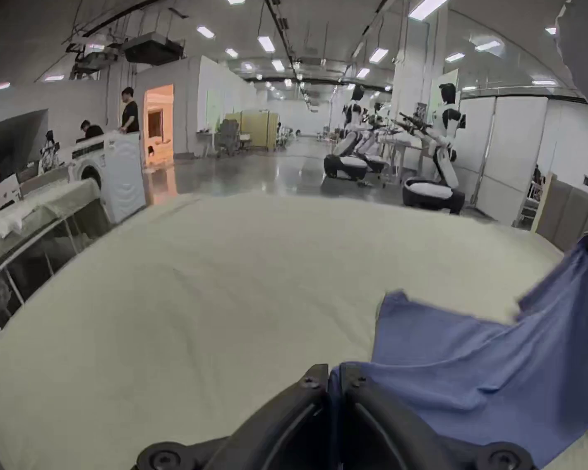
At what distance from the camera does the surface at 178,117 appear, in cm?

I'd say 600 centimetres.

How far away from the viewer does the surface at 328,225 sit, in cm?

Depth: 74 centimetres.

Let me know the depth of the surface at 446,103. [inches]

The camera is 78 inches from the surface at 446,103.

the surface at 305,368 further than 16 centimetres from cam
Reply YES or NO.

YES

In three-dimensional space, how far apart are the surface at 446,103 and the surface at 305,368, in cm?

Approximately 287 centimetres.

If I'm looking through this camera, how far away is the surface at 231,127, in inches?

The depth is 243 inches.

